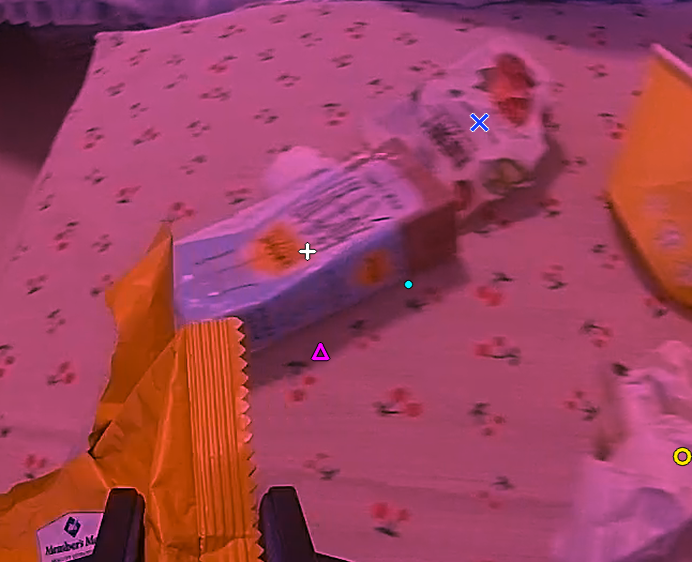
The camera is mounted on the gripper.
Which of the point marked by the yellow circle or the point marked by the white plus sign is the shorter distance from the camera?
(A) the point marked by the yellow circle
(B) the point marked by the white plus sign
(A) the point marked by the yellow circle
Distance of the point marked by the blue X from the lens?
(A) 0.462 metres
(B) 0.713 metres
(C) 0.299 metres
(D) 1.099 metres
(C) 0.299 metres
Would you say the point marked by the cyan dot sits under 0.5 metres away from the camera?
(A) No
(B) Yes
(B) Yes
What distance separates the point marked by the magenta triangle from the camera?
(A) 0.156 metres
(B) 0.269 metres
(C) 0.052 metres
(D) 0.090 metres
(B) 0.269 metres
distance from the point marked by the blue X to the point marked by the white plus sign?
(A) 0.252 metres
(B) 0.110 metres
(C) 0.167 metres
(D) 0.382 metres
(B) 0.110 metres
